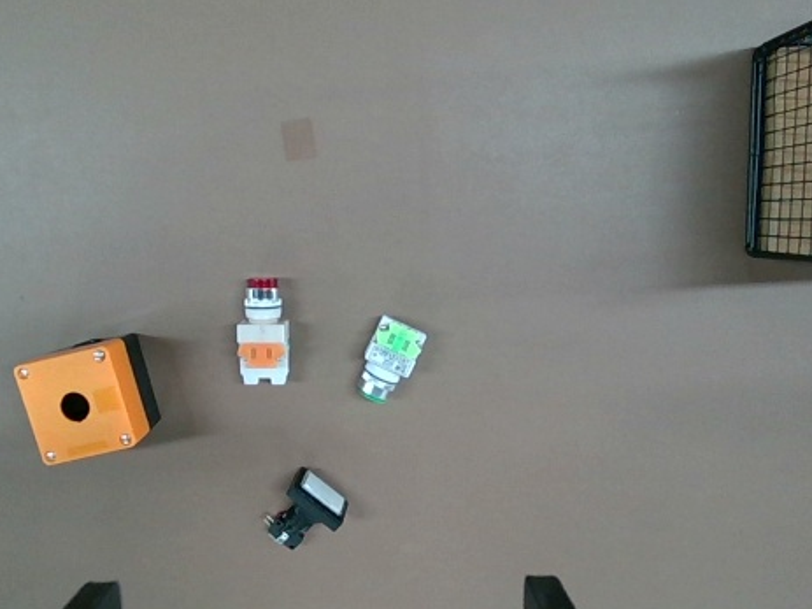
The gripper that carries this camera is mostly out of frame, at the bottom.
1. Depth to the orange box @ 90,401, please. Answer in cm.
49.0
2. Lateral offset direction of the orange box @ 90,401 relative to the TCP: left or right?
left
